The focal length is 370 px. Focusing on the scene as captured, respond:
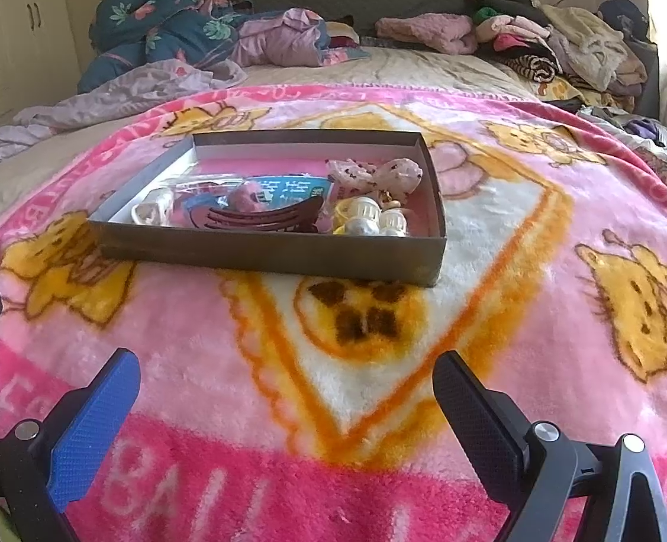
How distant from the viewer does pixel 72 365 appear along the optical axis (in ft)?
0.666

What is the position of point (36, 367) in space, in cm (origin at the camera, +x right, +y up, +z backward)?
(-22.0, -7.7, -19.9)

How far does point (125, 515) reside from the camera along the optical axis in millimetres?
139

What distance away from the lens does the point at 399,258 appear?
246 mm

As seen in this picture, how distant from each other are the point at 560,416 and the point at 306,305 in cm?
18.3

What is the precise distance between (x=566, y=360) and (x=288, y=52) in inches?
50.87

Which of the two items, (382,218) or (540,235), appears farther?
(540,235)

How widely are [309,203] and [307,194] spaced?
0.085 metres

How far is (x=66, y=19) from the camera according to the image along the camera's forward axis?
1.737 metres

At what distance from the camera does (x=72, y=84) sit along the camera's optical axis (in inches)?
81.09

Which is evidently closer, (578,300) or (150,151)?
(578,300)

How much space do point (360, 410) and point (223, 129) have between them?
518 mm

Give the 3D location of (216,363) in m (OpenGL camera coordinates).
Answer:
(-0.071, -0.058, -0.213)

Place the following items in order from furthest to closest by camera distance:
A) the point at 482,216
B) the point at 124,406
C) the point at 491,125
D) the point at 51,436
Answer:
the point at 491,125, the point at 482,216, the point at 124,406, the point at 51,436

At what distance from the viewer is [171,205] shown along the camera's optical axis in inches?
11.76

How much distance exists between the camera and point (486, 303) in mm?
240

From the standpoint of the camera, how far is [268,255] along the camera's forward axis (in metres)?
0.259

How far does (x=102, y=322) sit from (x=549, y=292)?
0.339 meters

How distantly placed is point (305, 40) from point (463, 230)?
111.4 centimetres

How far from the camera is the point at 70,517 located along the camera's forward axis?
0.438 feet

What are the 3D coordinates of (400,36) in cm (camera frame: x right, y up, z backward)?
(36.1, 112.0, -148.1)

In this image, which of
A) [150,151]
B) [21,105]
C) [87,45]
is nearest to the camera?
[150,151]

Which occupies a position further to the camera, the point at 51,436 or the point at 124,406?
the point at 124,406
